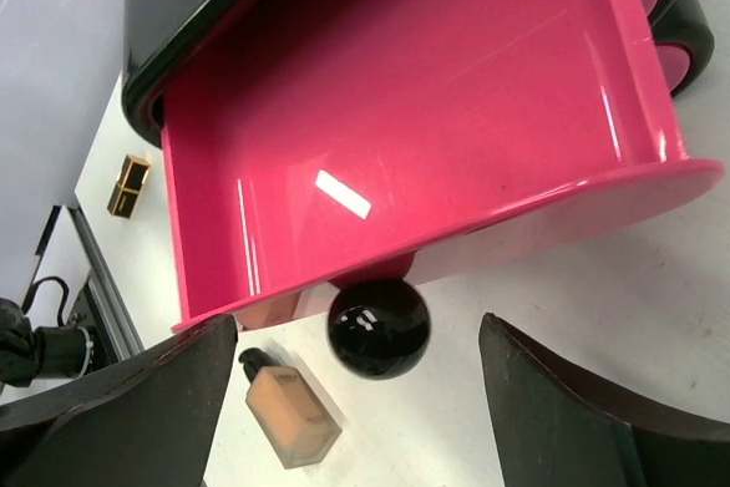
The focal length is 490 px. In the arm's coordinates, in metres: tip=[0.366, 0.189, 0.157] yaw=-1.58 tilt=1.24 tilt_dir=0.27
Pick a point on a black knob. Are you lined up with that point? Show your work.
Black knob: pixel (379, 318)
Where the gripper would land, going straight down: (357, 326)
Error right in the image ≈ 0.011 m
Error up in the image ≈ 0.001 m
Image right, in the arm's axes = (cos(yaw), sin(yaw)) = (cos(-1.58), sin(-1.58)) = (-0.009, -1.000)
Image up, in the arm's axes = (-sin(yaw), cos(yaw)) = (1.000, -0.009)
Move = error right × image right + error up × image up = 0.011 × (-0.009, -1.000) + 0.001 × (1.000, -0.009) = (0.001, -0.011) m
New position = tip + move = (0.366, 0.189) + (0.001, -0.011) = (0.367, 0.178) m
Distance to move = √(0.001² + (-0.011)²) = 0.011 m
Lined up (within 0.02 m)? 0.011 < 0.02, so yes
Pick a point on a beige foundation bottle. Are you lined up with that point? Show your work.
Beige foundation bottle: pixel (300, 430)
Where the gripper would land, going straight down: (357, 326)
Error right in the image ≈ -0.148 m
Error up in the image ≈ -0.041 m
Image right, in the arm's axes = (cos(yaw), sin(yaw)) = (cos(-1.58), sin(-1.58)) = (-0.009, -1.000)
Image up, in the arm's axes = (-sin(yaw), cos(yaw)) = (1.000, -0.009)
Move = error right × image right + error up × image up = -0.148 × (-0.009, -1.000) + (-0.041) × (1.000, -0.009) = (-0.040, 0.148) m
New position = tip + move = (0.366, 0.189) + (-0.040, 0.148) = (0.326, 0.337) m
Distance to move = √((-0.040)² + 0.148²) = 0.153 m
Lined up (within 0.02 m)? 0.153 ≥ 0.02, so no
